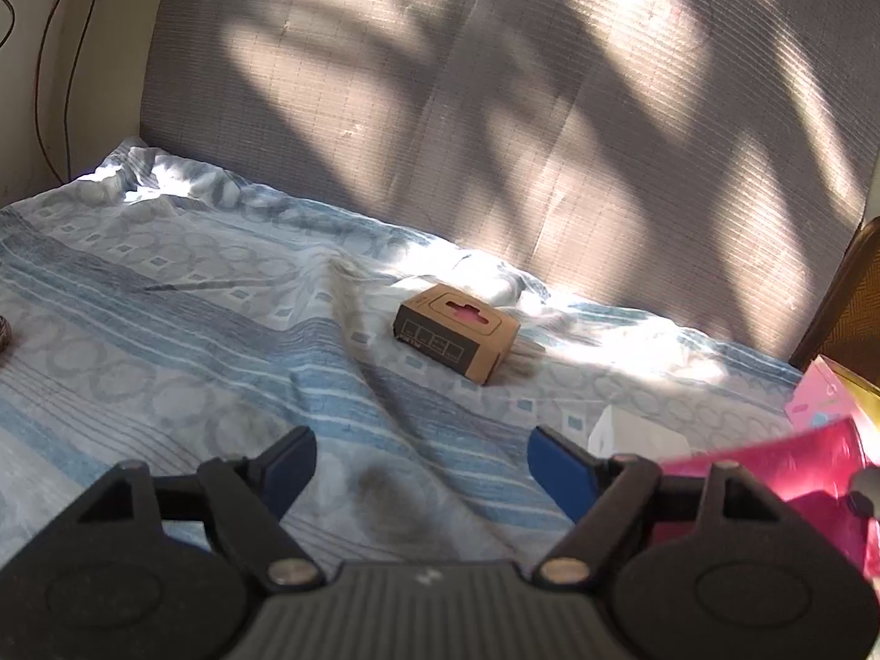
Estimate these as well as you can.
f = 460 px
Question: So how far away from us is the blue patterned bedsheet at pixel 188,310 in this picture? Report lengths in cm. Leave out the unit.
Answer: 23.8

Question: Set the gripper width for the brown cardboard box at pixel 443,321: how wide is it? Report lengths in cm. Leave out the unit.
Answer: 6.9

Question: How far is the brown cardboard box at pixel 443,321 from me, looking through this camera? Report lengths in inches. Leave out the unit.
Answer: 10.6

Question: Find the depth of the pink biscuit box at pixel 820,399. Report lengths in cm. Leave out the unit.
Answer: 31.9

